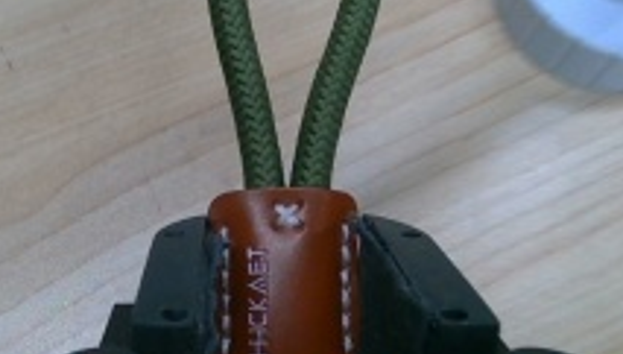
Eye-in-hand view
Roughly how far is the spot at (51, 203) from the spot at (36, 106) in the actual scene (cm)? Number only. 2.9
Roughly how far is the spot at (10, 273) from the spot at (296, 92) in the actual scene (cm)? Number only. 8.9
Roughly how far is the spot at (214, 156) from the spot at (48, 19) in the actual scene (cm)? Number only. 6.4
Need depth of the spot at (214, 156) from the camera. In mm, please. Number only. 166
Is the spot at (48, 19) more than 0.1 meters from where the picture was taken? Yep
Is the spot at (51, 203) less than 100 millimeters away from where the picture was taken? Nope
